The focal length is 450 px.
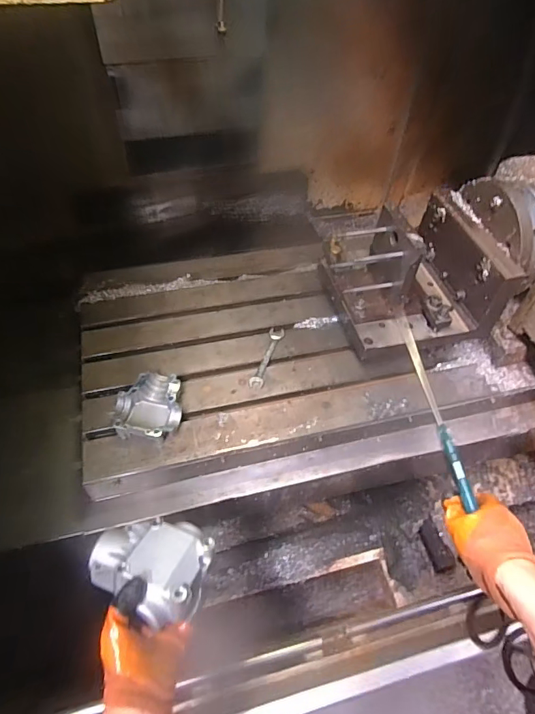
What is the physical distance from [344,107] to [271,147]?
34.1 cm

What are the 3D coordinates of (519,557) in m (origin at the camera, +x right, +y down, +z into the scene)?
(0.264, 0.210, 0.477)

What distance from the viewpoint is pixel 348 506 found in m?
1.395

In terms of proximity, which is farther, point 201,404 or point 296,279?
point 296,279

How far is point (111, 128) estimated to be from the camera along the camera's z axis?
5.976ft

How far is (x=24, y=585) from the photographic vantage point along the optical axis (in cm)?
106.9

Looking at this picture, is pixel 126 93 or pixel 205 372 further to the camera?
pixel 126 93

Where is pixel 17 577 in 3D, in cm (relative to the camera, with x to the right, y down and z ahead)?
(-57.9, 51.1, 105.2)

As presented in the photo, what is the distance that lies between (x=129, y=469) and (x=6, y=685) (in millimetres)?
616

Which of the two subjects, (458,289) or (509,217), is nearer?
(509,217)

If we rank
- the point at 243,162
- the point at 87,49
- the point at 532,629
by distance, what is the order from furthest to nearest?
the point at 243,162, the point at 87,49, the point at 532,629

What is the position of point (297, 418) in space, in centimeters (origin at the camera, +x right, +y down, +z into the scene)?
(6.4, 13.2, 97.7)

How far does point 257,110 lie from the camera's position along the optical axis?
175.2 cm

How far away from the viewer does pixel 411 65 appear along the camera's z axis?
179.2cm

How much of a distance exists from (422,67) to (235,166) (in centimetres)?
82.7

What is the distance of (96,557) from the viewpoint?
23.82 inches

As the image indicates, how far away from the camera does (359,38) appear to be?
5.477 feet

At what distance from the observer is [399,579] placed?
1277mm

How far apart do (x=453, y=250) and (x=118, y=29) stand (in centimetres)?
118.1

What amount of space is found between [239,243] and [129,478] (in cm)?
121.8

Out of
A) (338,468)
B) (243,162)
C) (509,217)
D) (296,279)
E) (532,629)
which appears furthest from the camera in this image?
(243,162)

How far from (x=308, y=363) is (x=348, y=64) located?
134.4cm

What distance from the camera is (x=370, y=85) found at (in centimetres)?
184.7
